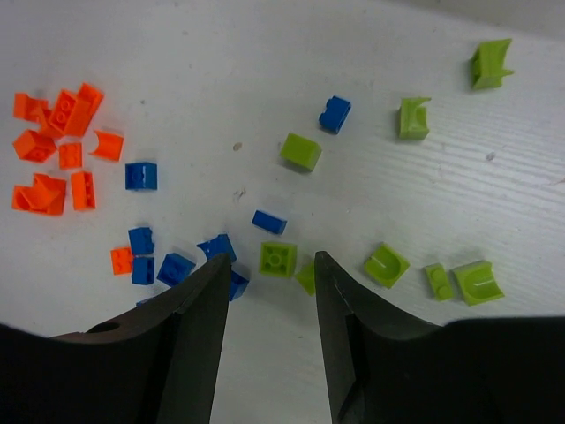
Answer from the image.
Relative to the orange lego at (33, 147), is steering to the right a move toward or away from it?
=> away from
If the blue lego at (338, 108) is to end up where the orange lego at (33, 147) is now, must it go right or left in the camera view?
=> left
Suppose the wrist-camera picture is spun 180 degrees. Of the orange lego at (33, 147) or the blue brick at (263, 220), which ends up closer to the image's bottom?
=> the orange lego
